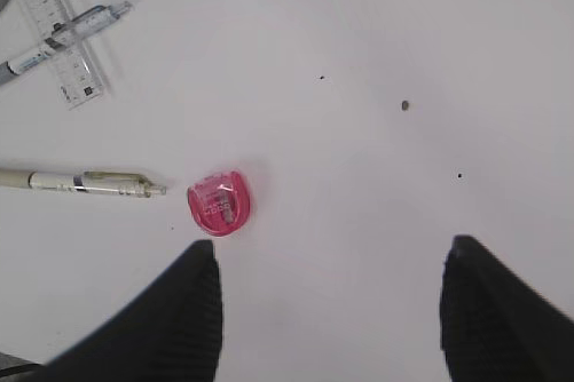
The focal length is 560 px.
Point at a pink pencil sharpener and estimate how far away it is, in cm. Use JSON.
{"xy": [218, 198], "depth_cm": 37.1}
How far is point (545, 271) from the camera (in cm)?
36.0
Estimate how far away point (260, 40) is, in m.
0.385
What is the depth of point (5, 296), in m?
0.406
